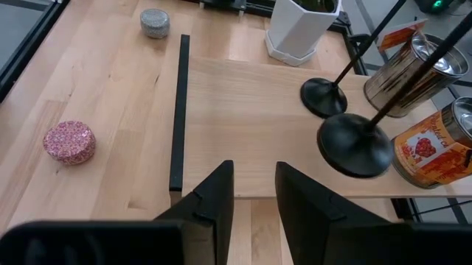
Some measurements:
Locate the pink patterned disc relative to the gripper fingertips. Express the answer as x, y, z in centimeters on the camera axes x right, y down, z forward. Answer: (-24.9, -0.8, 23.1)
Give the orange label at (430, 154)'s location relative to the fingertip point as (x, y, z) in centimeters; axes follow the camera with x right, y down, z forward. Answer: (20.2, 0.5, 14.8)
